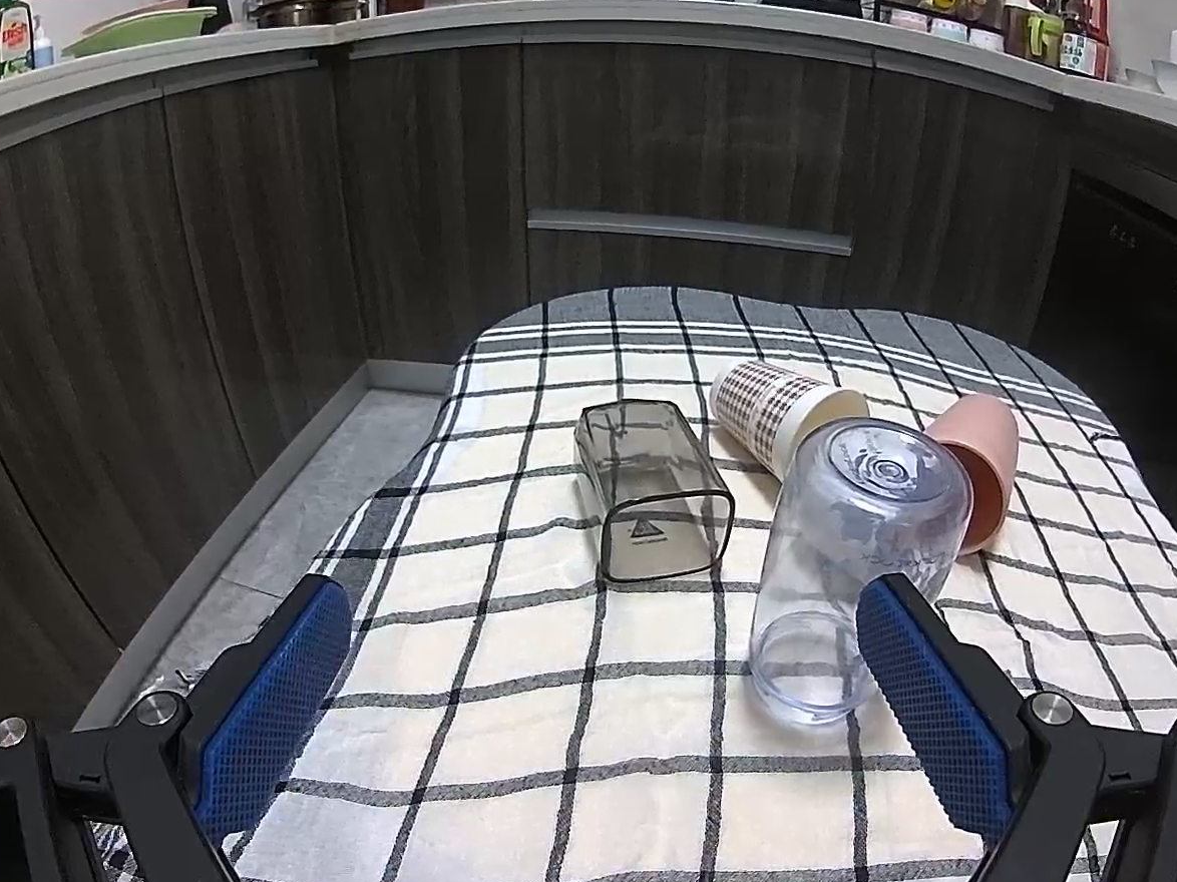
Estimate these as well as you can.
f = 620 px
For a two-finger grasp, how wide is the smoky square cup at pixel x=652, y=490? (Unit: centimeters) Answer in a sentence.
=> For the smoky square cup at pixel x=652, y=490, the width is 6.2 centimeters.
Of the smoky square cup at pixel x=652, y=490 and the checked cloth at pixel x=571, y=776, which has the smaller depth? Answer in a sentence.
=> Between the checked cloth at pixel x=571, y=776 and the smoky square cup at pixel x=652, y=490, the nearer to the camera turns out to be the checked cloth.
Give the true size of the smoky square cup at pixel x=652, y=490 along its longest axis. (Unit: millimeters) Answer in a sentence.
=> The longest side of the smoky square cup at pixel x=652, y=490 is approximately 101 millimeters.
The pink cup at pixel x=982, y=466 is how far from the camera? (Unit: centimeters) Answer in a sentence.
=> Relative to the camera, the pink cup at pixel x=982, y=466 sits at a depth of 29.7 centimeters.
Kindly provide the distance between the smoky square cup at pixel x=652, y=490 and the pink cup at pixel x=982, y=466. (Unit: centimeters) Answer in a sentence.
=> In the real scene, the smoky square cup at pixel x=652, y=490 and the pink cup at pixel x=982, y=466 are separated by 18.8 centimeters, point to point.
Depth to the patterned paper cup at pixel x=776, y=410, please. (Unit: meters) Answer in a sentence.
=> The range from the camera to the patterned paper cup at pixel x=776, y=410 is 0.353 meters.
